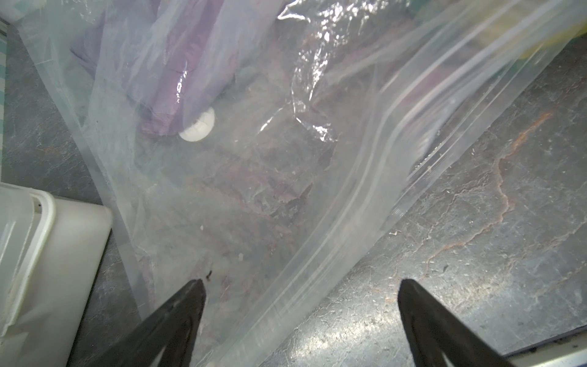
Prompt: gripper has to go right for the round white valve near (x=199, y=127)?
[A] Yes [B] No
Response: B

Prompt: how far ahead along the gripper direction is the round white valve near (x=199, y=127)
[A] 0.206 metres [B] 0.367 metres
Response: A

Prompt: According to the camera on the gripper, do we move up or down to point at the round white valve near (x=199, y=127)?
[A] up [B] down
Response: A

